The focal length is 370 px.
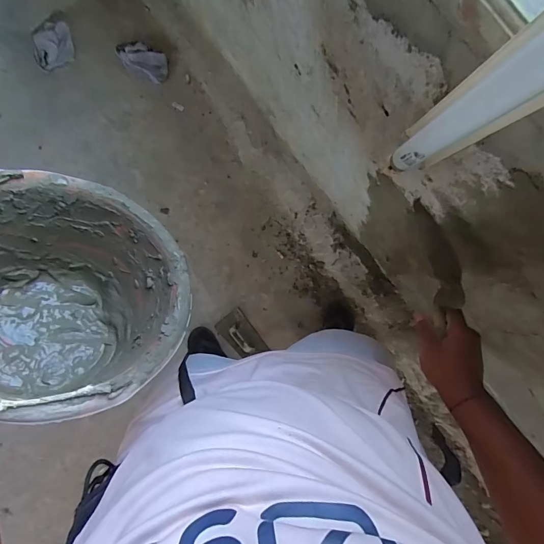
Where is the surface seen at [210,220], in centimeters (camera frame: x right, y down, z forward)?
(-22.8, -19.2, 136.2)

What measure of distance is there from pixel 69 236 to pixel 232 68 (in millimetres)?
913

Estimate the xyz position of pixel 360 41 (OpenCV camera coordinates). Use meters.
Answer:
(0.103, -0.269, 0.428)

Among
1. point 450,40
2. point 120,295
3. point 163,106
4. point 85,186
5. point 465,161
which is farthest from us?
point 163,106

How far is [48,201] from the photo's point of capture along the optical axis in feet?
1.504

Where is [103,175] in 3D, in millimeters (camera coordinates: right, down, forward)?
(-612, -349, 1331)

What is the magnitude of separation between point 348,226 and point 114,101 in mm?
941

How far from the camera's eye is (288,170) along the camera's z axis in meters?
1.259

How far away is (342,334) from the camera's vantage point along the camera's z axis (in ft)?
2.407

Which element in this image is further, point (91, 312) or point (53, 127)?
point (53, 127)

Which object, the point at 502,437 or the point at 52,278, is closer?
the point at 502,437

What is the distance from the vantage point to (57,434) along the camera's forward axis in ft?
4.873

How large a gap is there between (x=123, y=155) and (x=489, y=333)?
4.228 ft

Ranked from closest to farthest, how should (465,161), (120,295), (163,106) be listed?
1. (465,161)
2. (120,295)
3. (163,106)

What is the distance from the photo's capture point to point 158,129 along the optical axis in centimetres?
133.4

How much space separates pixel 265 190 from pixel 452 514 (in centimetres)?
113.7

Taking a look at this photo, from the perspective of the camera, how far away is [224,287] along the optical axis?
4.404 ft

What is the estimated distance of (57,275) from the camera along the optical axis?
0.566m

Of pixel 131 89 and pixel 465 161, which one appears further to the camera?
pixel 131 89

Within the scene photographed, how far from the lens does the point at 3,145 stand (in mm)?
1336

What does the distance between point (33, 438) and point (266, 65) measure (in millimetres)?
1574

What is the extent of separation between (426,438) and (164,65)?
163.3cm

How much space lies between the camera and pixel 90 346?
56.3 cm
